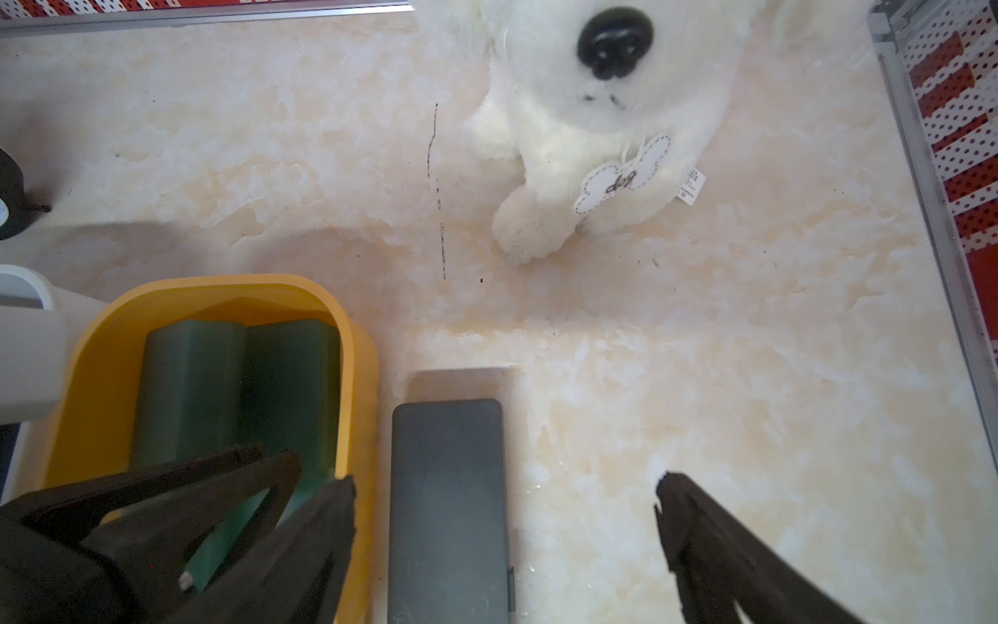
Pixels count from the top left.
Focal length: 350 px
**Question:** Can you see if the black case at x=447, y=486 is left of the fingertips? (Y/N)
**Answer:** Y

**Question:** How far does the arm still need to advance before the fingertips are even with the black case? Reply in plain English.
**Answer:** 7.8 centimetres more.

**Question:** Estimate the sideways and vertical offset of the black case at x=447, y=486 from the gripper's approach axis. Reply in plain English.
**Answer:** It's 3.3 centimetres to the left and 9.3 centimetres down.

